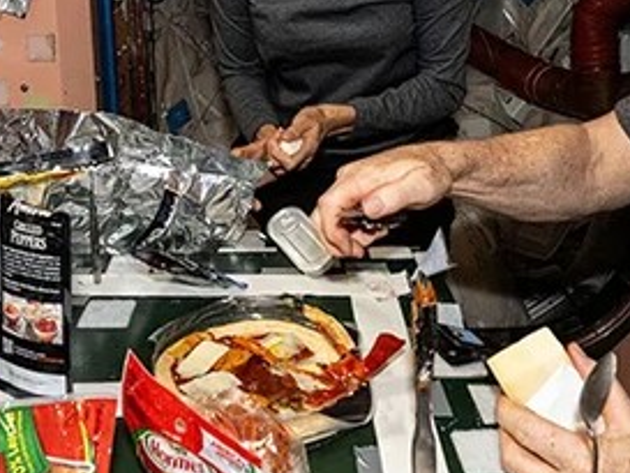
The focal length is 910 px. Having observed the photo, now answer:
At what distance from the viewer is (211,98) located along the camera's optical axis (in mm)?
2970

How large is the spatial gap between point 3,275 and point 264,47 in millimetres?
1066

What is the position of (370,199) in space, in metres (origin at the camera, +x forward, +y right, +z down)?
(1.16, 0.07, -0.05)

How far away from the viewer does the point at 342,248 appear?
1207mm

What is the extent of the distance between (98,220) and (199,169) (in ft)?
0.57

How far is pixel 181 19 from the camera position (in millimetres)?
2928

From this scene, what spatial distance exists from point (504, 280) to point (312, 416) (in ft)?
6.01

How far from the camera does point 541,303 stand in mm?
2782

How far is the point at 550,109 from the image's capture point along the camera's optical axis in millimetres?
2772

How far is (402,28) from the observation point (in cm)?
187

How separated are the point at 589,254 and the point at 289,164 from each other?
4.85 ft

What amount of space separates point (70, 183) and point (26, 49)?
2.34 ft

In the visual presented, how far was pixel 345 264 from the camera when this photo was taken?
53.1 inches

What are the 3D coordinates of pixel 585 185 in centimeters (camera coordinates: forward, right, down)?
(131, 39, -7)

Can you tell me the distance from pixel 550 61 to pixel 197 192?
73.5 inches

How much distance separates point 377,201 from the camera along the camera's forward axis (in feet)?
3.80

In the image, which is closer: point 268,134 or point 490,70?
point 268,134

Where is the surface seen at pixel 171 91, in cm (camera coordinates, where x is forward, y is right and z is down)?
(290, -46, -47)

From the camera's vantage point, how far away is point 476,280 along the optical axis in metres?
2.60

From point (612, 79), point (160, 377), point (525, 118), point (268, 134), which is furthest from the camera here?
point (525, 118)

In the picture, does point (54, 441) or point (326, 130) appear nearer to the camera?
point (54, 441)

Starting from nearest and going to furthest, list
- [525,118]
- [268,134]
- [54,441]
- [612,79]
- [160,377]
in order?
[54,441]
[160,377]
[268,134]
[612,79]
[525,118]

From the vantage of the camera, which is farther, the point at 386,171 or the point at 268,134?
the point at 268,134
